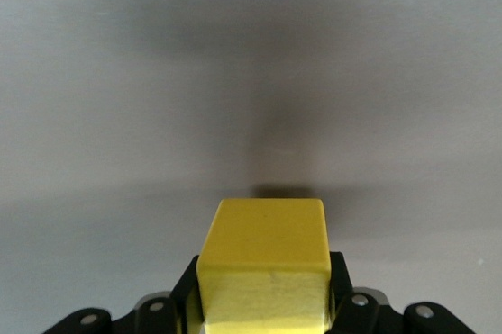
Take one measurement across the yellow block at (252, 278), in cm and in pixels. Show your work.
Actual size ≈ 4.8 cm
Endpoints: (198, 278), (329, 278)
Apparent size = 329 − 198 = 131 px
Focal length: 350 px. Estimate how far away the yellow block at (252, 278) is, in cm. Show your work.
Depth = focal length × actual size / apparent size = 350 × 4.8 / 131 = 12.8 cm
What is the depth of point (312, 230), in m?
0.146
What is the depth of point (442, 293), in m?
0.207
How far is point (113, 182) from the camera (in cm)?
18.9
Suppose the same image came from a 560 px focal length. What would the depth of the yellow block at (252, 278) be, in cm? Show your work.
Depth = focal length × actual size / apparent size = 560 × 4.8 / 131 = 20.5 cm
